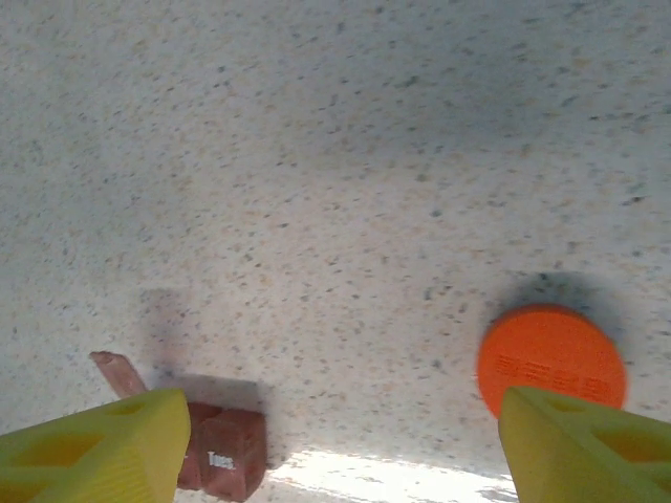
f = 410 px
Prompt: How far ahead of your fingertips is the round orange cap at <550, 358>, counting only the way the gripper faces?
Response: Estimated 4.9 cm.

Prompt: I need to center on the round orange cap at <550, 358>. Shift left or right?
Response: Going by the photo, right.

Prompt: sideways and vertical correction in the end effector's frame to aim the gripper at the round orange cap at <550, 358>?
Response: You'd move 7.7 cm right and 2.8 cm down.

